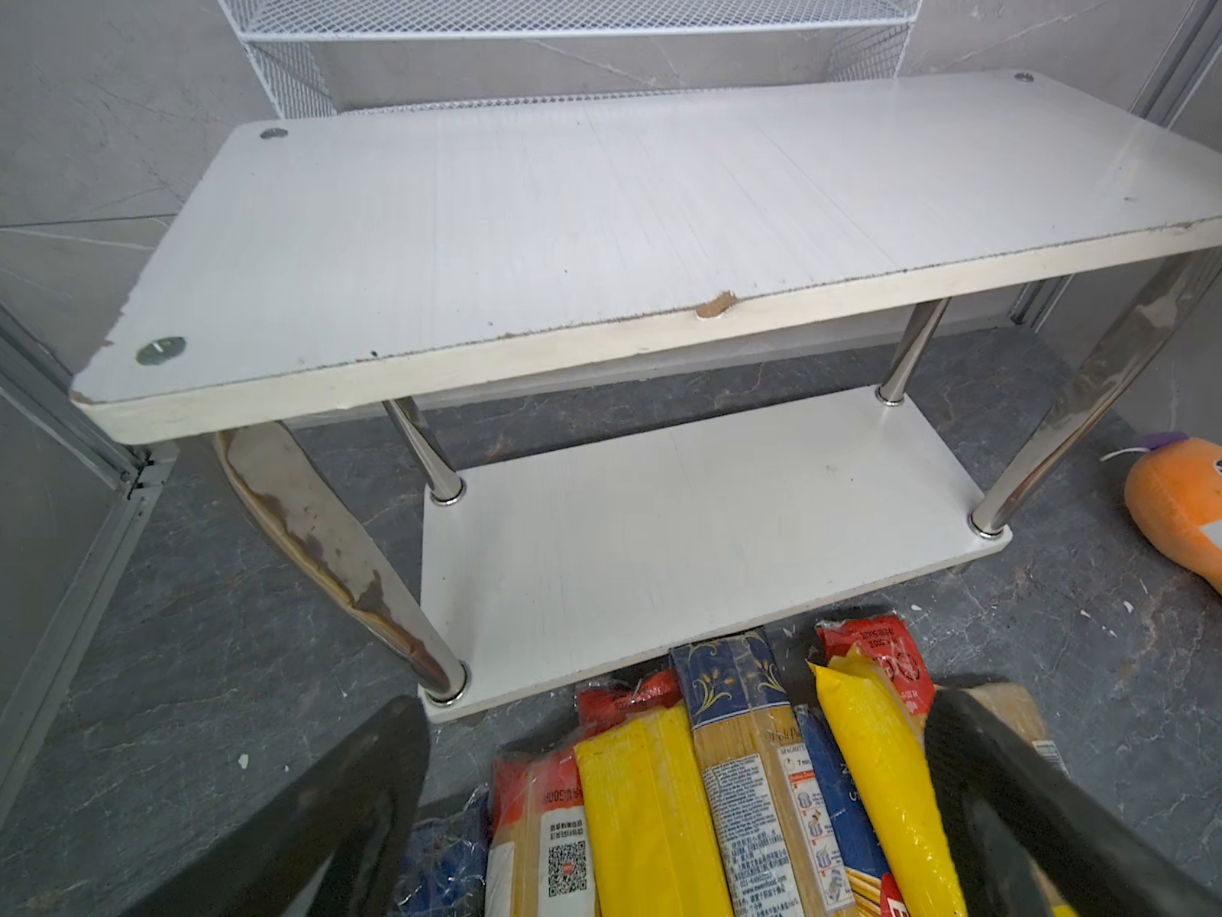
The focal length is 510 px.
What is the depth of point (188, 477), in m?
0.54
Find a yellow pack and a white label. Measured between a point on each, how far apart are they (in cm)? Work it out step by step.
Yellow pack: pixel (657, 854), depth ≈ 31.1 cm
White label: pixel (748, 826), depth ≈ 31.3 cm
Gap across the image ≈ 5.8 cm
Depth gap = 31.3 - 31.1 = 0.2 cm
Distance = sqrt(gap across the image^2 + depth gap^2) = sqrt(5.8^2 + 0.2^2) = 5.8 cm
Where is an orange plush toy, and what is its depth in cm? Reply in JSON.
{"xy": [1207, 507], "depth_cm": 46.0}
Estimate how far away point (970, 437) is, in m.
0.62
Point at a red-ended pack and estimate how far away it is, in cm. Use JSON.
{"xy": [880, 635], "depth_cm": 42.5}
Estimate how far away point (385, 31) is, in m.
0.30
